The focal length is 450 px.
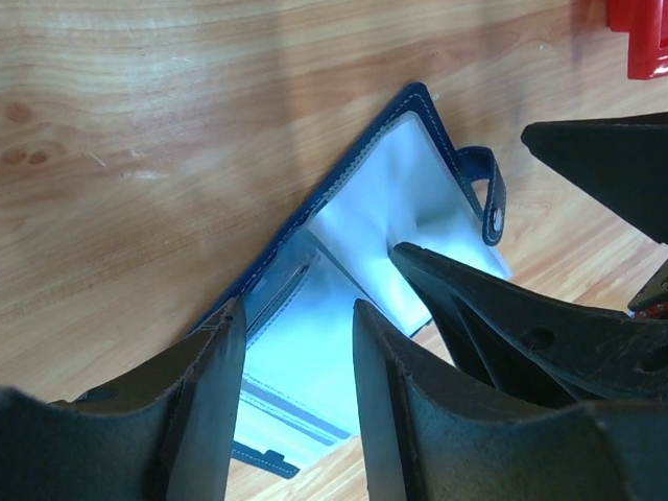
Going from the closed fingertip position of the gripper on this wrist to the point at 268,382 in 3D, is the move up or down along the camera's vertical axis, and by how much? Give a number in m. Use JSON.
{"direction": "down", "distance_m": 0.035}

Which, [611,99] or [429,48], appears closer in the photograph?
[429,48]

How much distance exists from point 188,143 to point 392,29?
8.4cm

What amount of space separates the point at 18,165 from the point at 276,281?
0.295ft

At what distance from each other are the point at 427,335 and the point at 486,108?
118 mm

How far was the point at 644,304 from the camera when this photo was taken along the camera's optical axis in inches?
7.06

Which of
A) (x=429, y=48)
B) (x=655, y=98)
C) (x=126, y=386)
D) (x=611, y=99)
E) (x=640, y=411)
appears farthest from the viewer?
(x=655, y=98)

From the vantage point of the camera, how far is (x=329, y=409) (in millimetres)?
212

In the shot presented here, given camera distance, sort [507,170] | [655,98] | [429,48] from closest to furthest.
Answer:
[429,48], [507,170], [655,98]

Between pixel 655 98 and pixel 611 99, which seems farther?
pixel 655 98

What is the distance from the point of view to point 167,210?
0.440 feet

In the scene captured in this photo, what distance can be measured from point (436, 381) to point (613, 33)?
24.8 centimetres

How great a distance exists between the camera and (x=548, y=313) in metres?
0.13

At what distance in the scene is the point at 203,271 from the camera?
149 mm

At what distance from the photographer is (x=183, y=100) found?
126 millimetres

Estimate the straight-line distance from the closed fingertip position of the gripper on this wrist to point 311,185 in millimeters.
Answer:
45

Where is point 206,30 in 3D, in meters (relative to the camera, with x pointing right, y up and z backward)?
(-0.036, 0.061, -0.123)

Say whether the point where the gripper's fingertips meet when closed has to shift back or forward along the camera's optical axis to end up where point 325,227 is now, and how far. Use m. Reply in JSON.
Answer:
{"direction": "forward", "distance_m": 0.024}

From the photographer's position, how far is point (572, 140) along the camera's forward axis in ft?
0.66

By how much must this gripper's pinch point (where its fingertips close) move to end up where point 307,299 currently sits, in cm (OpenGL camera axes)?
(0.1, 0.0, -3.1)

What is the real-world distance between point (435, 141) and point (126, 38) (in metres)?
0.12

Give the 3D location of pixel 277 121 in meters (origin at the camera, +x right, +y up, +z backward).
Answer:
(-0.019, 0.042, -0.146)

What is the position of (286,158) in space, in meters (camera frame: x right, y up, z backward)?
(-0.016, 0.031, -0.153)

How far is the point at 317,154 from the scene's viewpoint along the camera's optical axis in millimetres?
160

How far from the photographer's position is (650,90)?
0.966ft

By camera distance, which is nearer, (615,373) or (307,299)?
(615,373)

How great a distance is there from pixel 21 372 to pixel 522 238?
0.25m
